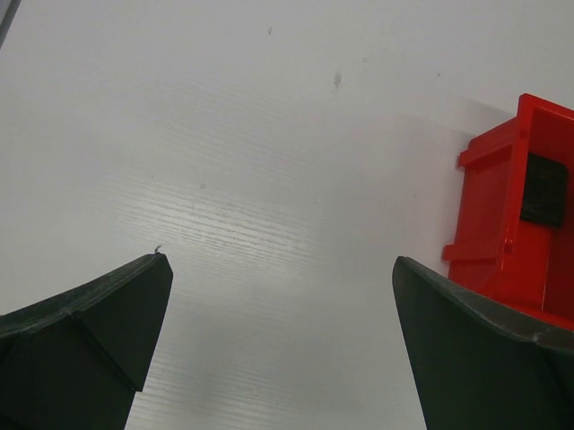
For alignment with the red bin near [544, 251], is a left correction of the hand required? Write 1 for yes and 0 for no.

0

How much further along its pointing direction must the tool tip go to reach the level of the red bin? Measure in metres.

Approx. 0.127 m

